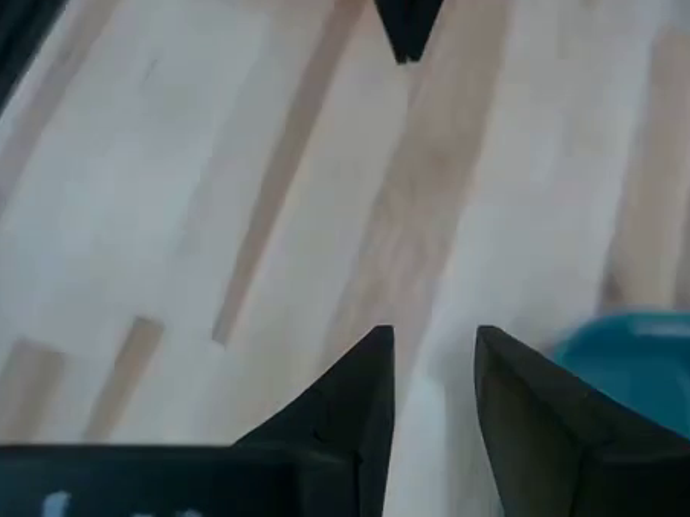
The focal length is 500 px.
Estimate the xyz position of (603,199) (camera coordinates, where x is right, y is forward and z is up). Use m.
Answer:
(0.151, 0.276, 0.035)

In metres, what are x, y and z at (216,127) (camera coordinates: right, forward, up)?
(-0.067, 0.267, 0.069)

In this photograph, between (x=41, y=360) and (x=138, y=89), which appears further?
(x=138, y=89)

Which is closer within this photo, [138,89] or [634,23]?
[138,89]

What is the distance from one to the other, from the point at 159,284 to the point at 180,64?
0.12 metres

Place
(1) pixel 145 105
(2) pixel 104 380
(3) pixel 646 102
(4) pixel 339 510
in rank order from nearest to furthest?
(4) pixel 339 510, (2) pixel 104 380, (1) pixel 145 105, (3) pixel 646 102

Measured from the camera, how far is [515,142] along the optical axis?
0.915 ft

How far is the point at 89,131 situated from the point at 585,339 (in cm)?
25.0

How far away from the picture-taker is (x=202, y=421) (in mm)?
233

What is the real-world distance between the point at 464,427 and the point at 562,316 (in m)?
0.08

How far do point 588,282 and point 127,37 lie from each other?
282mm

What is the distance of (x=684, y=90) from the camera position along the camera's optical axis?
0.30 m

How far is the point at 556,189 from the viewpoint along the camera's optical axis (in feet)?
0.90

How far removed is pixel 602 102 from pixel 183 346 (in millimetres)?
274

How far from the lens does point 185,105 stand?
0.27 metres

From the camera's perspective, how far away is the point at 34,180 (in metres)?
0.25

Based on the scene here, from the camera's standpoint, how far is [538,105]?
286 mm

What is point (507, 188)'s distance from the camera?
272 mm

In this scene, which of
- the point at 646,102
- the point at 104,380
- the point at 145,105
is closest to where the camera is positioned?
the point at 104,380

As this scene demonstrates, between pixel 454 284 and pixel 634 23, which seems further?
pixel 634 23

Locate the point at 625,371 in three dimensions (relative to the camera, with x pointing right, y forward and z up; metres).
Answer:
(0.146, 0.245, -0.059)

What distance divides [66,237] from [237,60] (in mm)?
126

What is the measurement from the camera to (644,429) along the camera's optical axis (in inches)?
2.35
